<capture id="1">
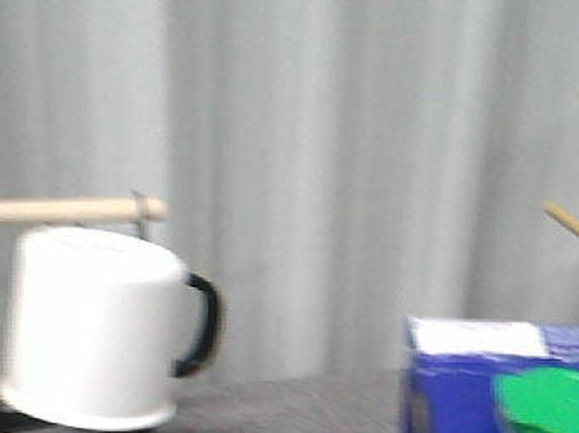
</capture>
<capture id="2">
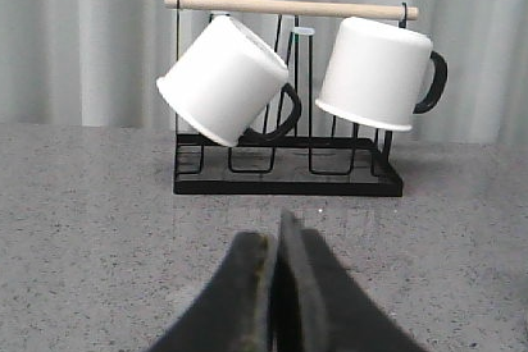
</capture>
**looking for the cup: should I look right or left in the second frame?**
Right.

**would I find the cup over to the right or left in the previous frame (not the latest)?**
Left.

